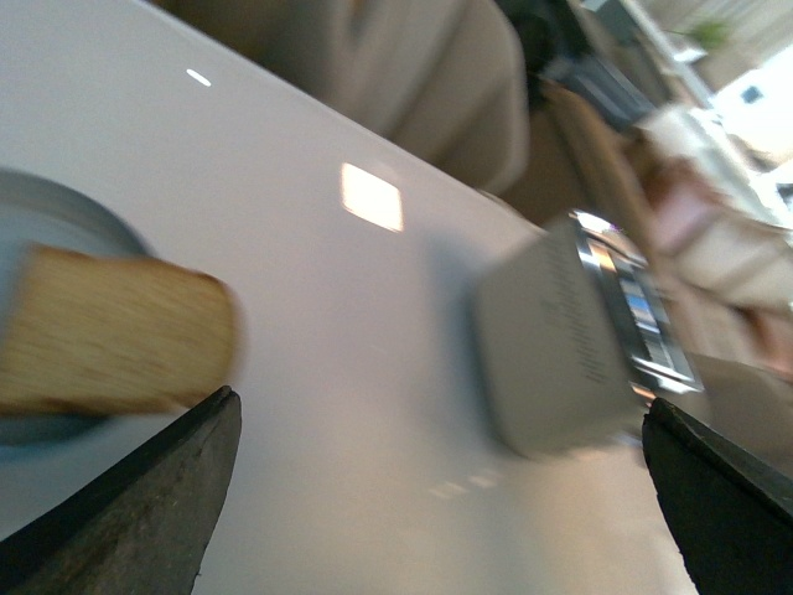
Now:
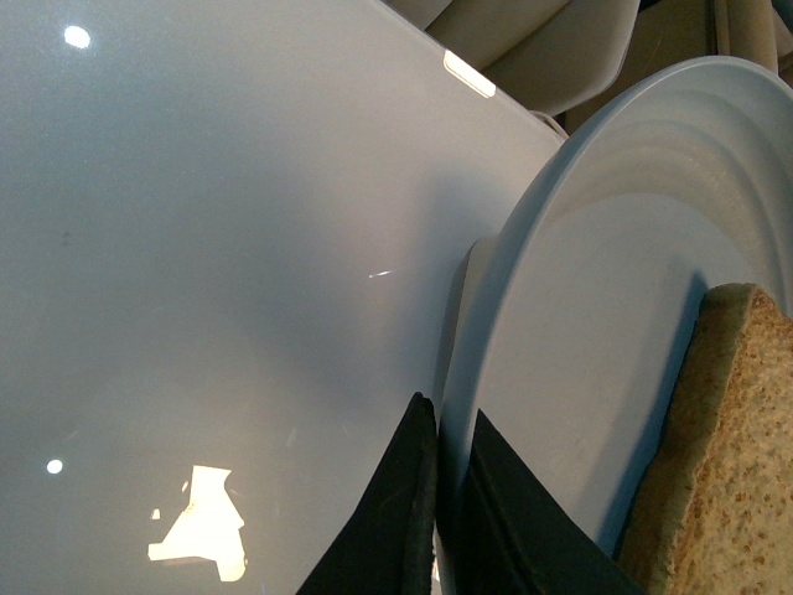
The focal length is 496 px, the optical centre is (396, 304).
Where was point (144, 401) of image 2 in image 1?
[274, 418]
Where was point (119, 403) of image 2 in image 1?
[257, 421]
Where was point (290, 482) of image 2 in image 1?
[399, 481]
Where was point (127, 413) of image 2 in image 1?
[264, 429]
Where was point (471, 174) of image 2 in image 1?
[447, 236]
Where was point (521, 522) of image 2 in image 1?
on the gripper
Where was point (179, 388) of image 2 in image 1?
[297, 407]
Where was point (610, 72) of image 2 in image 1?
[511, 163]
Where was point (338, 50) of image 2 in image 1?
[335, 160]
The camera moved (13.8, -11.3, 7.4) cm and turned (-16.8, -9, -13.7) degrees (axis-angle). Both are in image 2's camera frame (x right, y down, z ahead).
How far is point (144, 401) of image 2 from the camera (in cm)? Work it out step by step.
Same point in image 1: (274, 418)
Lens distortion: small
Corrected for the turn = (274, 418) rotated by (16.8, 9, 13.7) degrees = (350, 249)
Parallax in x = 350 - 144 = 206 px
Pixels from centre = 350 - 396 = -46 px
Depth = (focal length × move right - pixels from centre × move ahead) / parallax = (496 × 13.8 - (-46) × 7.4) / 206 = (6844.8 - (-340.4)) / 206 = 7185.2 / 206 = 34.9 cm
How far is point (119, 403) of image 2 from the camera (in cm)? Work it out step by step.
Same point in image 1: (257, 421)
Lens distortion: small
Corrected for the turn = (257, 421) rotated by (16.8, 9, 13.7) degrees = (334, 248)
Parallax in x = 334 - 119 = 215 px
Pixels from centre = 334 - 396 = -62 px
Depth = (focal length × move right - pixels from centre × move ahead) / parallax = (496 × 13.8 - (-62) × 7.4) / 215 = (6844.8 - (-458.8)) / 215 = 7303.6 / 215 = 34.0 cm
